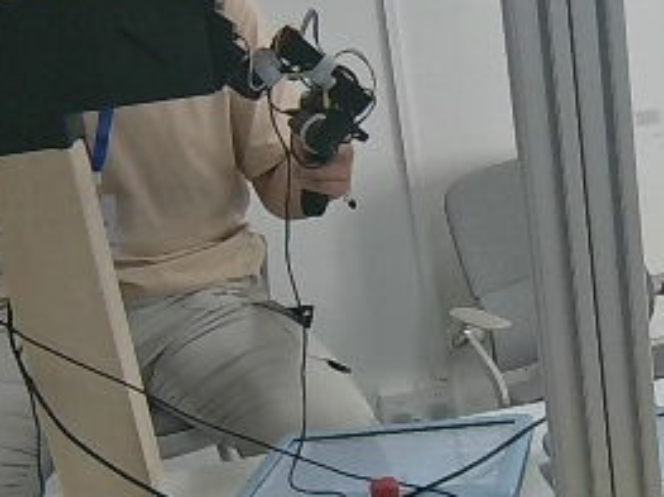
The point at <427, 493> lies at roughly 1.1 meters from the camera.
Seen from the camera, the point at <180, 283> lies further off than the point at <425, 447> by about 0.5 meters.
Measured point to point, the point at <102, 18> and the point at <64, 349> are 0.3 meters apart.
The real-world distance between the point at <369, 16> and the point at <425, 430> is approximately 1.4 meters.
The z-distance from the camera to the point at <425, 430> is 1.3 meters.
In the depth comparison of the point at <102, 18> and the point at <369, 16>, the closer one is the point at <102, 18>.
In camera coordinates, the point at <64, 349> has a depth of 1.3 meters.
